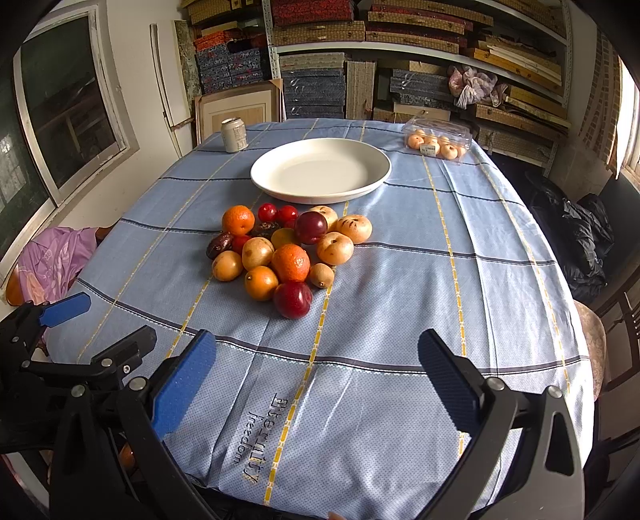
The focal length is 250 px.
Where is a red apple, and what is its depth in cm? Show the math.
Position in the image: (312, 226)
Edge pixels: (298, 239), (322, 215)
Span in pixels = sqrt((322 - 298)**2 + (239 - 215)**2) = 34 px
Actual span ~ 4.0 cm
Distance from the camera = focal length * actual span / span in pixels = 250 * 4.0 / 34 = 29.4 cm
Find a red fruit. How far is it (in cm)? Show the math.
Position in the image: (292, 297)
Edge pixels: (273, 300), (311, 300)
Span in pixels = 311 - 273 = 38 px
Actual span ~ 3.9 cm
Distance from the camera = focal length * actual span / span in pixels = 250 * 3.9 / 38 = 25.7 cm
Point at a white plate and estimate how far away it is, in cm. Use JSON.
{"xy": [325, 170], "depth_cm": 46.0}
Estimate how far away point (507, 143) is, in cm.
100.3
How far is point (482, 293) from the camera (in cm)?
25.6
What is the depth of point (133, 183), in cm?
110.3
